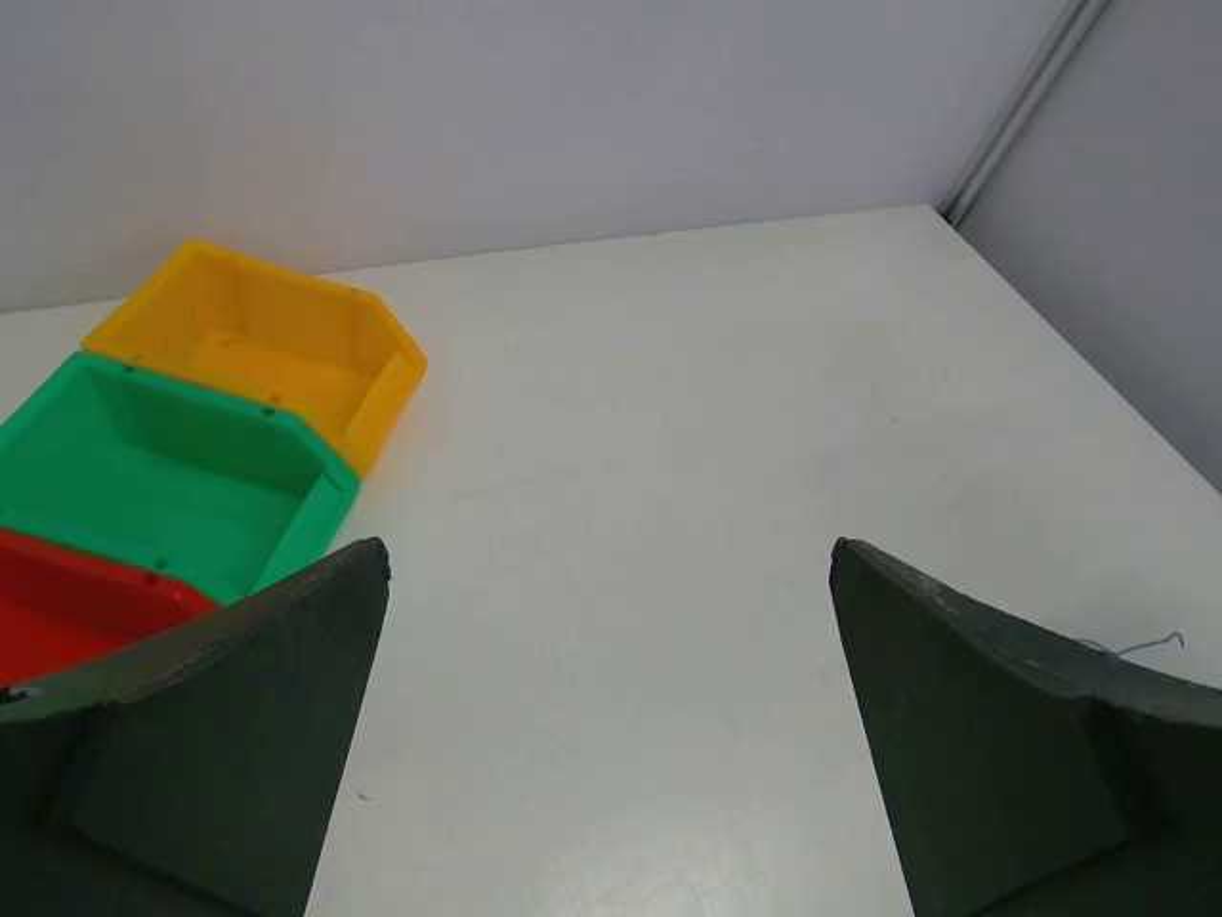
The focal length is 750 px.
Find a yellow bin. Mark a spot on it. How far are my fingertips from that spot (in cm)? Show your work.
Where the fingertips would meet: pixel (599, 559), depth ≈ 14.9 cm
Yellow bin: pixel (231, 323), depth ≈ 58.1 cm
Forward = object depth − fingertip depth = 58.1 − 14.9 = 43.2 cm
Right of the fingertips ≈ -29.0 cm
Down from the fingertips ≈ -13.3 cm
Total distance = √(forward² + right² + down²) = √(43.2² + (-29.0)² + (-13.3)²) = 53.7 cm
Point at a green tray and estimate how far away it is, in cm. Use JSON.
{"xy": [205, 488], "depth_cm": 50.2}
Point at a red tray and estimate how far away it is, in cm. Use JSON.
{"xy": [73, 606], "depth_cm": 41.6}
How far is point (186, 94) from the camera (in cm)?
49.6
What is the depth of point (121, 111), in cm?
48.9
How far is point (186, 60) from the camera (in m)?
0.48
